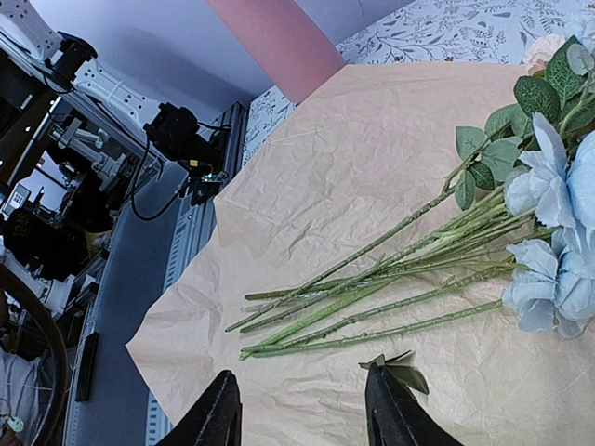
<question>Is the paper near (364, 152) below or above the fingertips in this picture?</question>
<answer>The paper near (364, 152) appears above the fingertips in the picture.</answer>
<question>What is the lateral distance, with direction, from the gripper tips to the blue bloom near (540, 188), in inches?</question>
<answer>For the blue bloom near (540, 188): 5.1 in to the right.</answer>
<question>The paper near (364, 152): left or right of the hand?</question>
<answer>That's right.</answer>
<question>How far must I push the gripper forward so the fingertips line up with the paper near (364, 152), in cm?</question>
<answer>Something like 27.2 cm.</answer>
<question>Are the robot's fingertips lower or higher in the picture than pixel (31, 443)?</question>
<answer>In the picture, the robot's fingertips appear higher than pixel (31, 443).</answer>
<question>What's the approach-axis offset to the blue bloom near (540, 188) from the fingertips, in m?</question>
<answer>Still 0.069 m.</answer>
